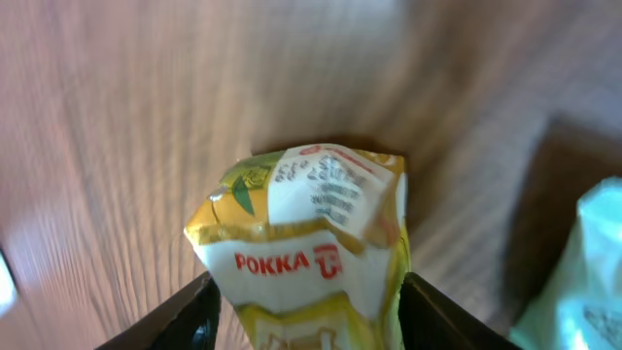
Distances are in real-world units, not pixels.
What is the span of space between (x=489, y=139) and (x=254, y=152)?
7.5 cm

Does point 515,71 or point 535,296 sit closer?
point 515,71

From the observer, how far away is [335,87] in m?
0.093

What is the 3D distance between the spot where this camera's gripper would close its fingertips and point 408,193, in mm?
43

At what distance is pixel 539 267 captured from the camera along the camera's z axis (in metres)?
0.096

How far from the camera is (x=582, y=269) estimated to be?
0.245ft

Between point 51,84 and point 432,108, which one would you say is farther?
point 51,84

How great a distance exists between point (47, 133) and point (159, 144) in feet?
0.243

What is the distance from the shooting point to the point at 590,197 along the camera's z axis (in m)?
0.082

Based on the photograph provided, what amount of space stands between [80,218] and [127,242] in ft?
0.118

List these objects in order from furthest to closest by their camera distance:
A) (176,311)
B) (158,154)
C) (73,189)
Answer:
(73,189) > (158,154) > (176,311)

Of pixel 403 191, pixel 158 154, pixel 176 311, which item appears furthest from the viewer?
pixel 158 154

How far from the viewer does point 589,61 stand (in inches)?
2.76

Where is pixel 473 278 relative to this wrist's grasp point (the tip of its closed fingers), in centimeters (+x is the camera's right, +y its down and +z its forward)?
(5.6, 0.1, 1.1)

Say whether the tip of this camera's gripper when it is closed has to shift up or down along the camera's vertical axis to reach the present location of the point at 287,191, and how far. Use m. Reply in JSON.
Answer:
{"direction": "up", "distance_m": 0.031}

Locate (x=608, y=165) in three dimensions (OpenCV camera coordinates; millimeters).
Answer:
(74, -2, 77)

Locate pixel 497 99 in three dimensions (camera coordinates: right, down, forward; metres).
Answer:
(0.048, -0.019, 0.080)

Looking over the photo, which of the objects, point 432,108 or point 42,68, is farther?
point 42,68

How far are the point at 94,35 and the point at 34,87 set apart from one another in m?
0.055

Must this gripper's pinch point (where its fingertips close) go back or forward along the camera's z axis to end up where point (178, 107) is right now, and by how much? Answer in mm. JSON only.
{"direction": "forward", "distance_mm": 23}

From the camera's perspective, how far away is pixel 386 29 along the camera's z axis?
8.2 centimetres

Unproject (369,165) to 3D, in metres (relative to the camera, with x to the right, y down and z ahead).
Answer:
(0.017, -0.002, 0.086)

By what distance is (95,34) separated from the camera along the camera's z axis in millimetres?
117

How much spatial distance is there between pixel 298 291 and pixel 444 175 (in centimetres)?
5.4

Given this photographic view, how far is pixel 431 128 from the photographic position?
0.089 meters

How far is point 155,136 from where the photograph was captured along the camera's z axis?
130 millimetres

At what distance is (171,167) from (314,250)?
0.285 feet
